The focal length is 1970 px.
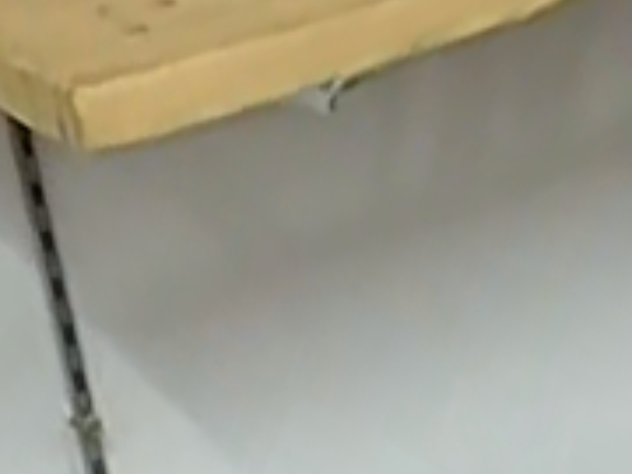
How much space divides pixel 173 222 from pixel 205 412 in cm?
13.1

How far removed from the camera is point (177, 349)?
104.4 centimetres

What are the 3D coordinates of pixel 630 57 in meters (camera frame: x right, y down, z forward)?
(0.165, -0.094, 1.027)

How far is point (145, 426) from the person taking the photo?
1.059 m

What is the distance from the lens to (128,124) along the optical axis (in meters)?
0.638

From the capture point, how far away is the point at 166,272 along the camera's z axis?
100.7 centimetres

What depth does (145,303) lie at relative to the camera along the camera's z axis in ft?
3.328

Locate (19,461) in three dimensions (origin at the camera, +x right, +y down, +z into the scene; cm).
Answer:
(-14.6, 11.1, 100.8)

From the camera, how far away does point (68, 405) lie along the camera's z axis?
101.4cm

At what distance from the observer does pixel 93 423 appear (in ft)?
3.353

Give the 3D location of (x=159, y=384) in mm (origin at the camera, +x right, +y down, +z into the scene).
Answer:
(-80, 76, 1049)

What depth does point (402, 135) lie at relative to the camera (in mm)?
1000

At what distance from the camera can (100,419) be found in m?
1.035
